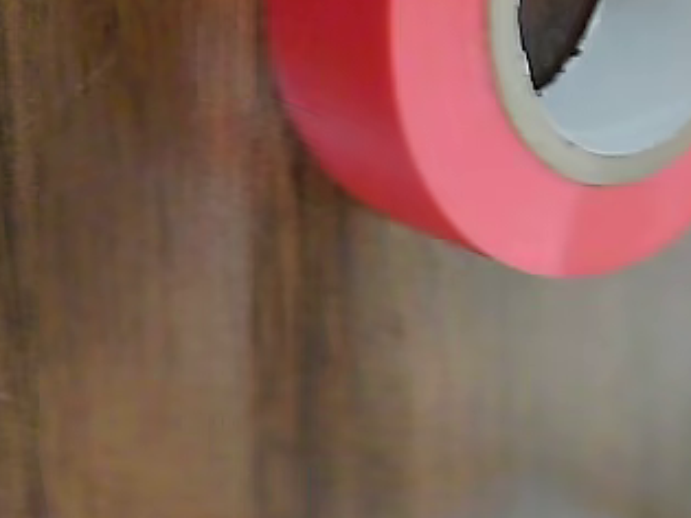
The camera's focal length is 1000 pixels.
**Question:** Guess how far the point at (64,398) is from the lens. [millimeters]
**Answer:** 138 mm.

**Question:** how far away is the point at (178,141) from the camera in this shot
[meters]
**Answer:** 0.137 m.

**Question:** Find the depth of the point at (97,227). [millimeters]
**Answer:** 135 mm.

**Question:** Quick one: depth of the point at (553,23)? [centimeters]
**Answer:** 15.6 cm.

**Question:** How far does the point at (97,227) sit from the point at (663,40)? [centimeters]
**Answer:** 9.2 cm.

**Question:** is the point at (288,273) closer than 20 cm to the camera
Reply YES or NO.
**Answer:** YES.

